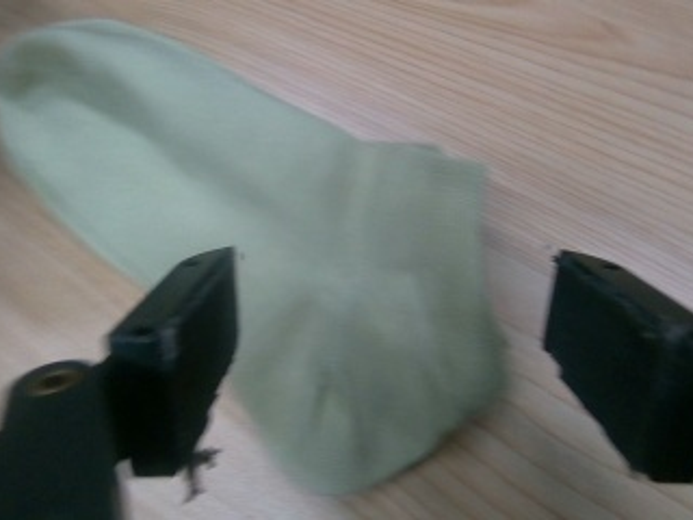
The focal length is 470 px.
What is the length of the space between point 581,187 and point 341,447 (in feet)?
0.361

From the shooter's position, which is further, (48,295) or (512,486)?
(48,295)

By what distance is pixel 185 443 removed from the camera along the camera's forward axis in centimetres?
7.1

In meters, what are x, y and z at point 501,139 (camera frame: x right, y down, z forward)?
(0.052, -0.041, 0.159)

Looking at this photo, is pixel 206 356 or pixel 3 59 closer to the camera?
pixel 206 356

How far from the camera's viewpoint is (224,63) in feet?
0.590

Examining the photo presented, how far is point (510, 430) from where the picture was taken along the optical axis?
13.1cm

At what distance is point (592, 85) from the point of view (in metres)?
0.163

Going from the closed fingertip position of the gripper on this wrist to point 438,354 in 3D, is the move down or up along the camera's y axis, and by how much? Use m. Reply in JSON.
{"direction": "down", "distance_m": 0.021}

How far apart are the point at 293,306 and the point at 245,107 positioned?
2.68 inches

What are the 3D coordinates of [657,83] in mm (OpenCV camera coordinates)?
(107, -61, 160)

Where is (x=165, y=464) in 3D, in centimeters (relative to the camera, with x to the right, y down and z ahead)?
(-2.7, 3.0, 7.0)

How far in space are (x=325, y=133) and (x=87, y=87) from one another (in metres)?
0.085

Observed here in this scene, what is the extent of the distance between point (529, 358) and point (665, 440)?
6.8cm

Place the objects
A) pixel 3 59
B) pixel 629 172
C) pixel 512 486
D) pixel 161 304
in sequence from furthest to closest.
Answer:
pixel 3 59
pixel 629 172
pixel 512 486
pixel 161 304

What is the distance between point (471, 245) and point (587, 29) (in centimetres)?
9.6

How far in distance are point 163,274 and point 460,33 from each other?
0.136 metres

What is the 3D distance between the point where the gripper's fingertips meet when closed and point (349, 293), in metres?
0.035

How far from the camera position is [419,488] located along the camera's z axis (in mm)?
128

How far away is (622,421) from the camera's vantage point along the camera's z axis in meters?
0.074

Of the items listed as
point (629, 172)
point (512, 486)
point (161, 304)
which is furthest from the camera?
point (629, 172)

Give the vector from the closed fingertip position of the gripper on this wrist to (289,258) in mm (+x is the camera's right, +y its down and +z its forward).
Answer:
(-27, -7, 38)

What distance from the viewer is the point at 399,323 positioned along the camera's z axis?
142 millimetres

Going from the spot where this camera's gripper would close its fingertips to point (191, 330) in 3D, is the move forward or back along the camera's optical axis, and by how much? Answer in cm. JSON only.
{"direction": "back", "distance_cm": 3.9}

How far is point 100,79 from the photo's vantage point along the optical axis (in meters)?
0.159

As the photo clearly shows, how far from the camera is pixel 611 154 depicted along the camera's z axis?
15.4 centimetres

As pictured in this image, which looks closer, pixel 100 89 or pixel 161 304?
pixel 161 304
